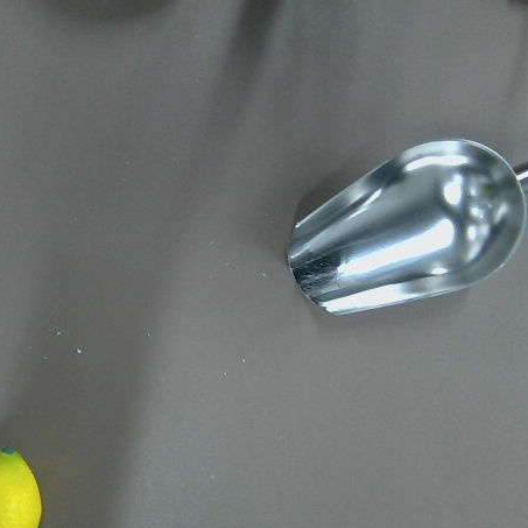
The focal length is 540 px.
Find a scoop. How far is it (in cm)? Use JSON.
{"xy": [434, 220], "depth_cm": 35.8}
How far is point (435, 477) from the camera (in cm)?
38.5
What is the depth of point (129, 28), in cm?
38.2
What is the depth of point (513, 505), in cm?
38.4
